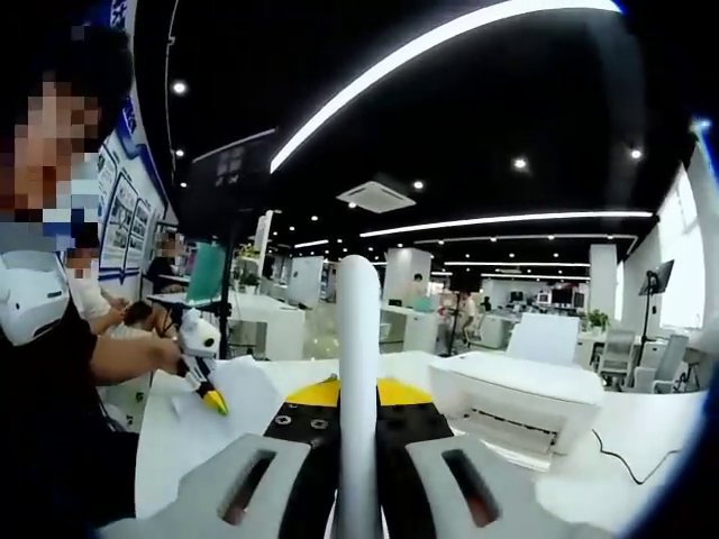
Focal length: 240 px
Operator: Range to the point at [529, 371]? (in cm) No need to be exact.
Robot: 41
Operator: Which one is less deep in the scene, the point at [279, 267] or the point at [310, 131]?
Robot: point at [310, 131]
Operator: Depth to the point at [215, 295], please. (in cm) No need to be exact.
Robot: 95
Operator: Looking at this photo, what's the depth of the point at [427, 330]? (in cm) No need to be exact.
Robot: 368
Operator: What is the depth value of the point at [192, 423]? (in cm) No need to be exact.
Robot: 29
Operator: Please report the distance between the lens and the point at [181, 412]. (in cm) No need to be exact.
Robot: 30
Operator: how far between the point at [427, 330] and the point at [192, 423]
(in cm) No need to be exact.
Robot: 375
